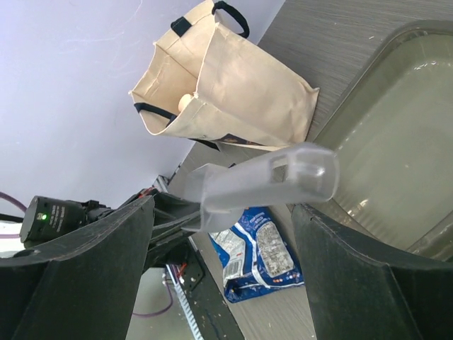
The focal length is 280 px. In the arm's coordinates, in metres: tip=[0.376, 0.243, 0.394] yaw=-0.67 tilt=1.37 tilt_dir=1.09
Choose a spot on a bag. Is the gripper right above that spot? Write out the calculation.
Bag: at (249, 102)
Going straight down, the gripper lands at: (242, 209)
Gap right in the picture ~ -0.139 m (as if seen from straight overhead; perspective puts the point's pixel right of the landing spot)
Gap up in the picture ~ 0.261 m
Picture right, in the arm's axes = (cos(yaw), sin(yaw)) = (cos(-0.67), sin(-0.67)) = (0.784, -0.621)
Picture up, in the arm's axes = (-sin(yaw), cos(yaw)) = (0.621, 0.784)
Move = gap right * picture right + gap up * picture up = -0.139 * (0.784, -0.621) + 0.261 * (0.621, 0.784) = (0.053, 0.291) m
New position = tip + move = (0.376, 0.243) + (0.053, 0.291) = (0.429, 0.534) m
Distance to move = sqrt(0.053**2 + 0.291**2) = 0.296 m
Lined up (within 0.02 m)? 0.296 >= 0.02, so no
